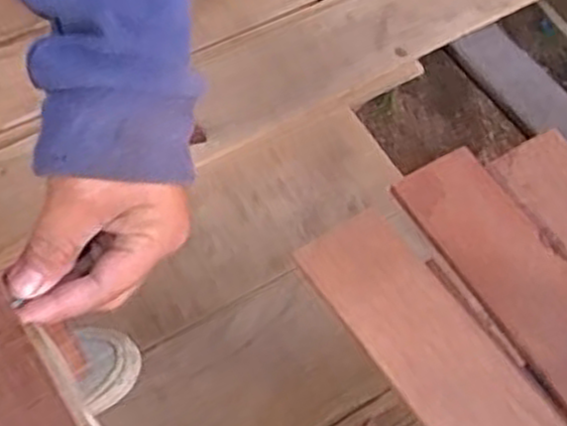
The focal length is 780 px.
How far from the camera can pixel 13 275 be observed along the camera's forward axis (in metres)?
0.389

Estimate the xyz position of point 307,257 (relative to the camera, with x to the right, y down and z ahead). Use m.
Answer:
(0.016, 0.028, 0.490)

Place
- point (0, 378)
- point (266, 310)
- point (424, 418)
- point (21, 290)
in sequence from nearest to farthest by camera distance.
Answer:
point (0, 378) → point (21, 290) → point (424, 418) → point (266, 310)

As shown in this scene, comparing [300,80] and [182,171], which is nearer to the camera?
[182,171]

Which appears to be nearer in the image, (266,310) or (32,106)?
(266,310)

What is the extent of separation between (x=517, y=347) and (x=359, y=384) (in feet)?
1.316

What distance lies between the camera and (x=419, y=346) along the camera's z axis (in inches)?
17.90

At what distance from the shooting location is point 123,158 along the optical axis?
0.385 meters

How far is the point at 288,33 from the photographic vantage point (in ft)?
3.853

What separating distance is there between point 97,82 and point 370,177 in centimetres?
65.4

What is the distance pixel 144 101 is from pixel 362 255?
0.175 m

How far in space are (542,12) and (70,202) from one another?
2.004 meters

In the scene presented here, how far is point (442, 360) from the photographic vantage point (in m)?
0.449

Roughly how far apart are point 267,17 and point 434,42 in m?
0.257

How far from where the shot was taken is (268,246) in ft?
3.160

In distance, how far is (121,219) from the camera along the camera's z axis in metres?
0.395

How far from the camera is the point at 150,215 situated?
39.7 centimetres

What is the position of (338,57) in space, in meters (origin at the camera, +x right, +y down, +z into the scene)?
(0.081, -0.226, 1.137)

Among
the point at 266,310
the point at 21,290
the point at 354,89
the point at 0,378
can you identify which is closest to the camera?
the point at 0,378

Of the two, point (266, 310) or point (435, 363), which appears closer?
point (435, 363)

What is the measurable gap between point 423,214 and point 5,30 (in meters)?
0.843

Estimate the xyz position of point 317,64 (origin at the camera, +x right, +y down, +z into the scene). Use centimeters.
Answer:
(5.1, -21.5, 113.6)

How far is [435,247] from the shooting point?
50.9 centimetres
